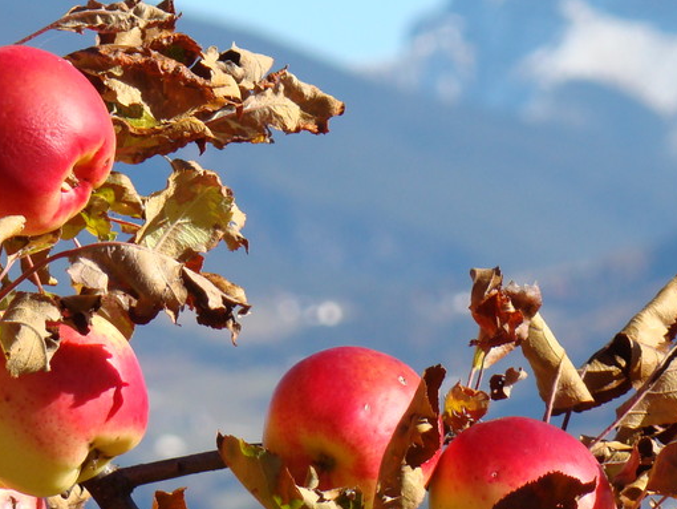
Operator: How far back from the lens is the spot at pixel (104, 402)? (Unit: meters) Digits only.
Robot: 0.861
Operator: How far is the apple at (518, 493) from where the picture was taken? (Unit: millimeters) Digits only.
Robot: 825
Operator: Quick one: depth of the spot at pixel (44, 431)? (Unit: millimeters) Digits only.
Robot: 830
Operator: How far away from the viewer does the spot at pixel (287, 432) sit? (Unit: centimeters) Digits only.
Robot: 94.0
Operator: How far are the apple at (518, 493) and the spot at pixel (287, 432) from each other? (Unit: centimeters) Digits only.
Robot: 14.2
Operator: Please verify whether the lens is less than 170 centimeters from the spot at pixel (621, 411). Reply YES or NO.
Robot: YES.
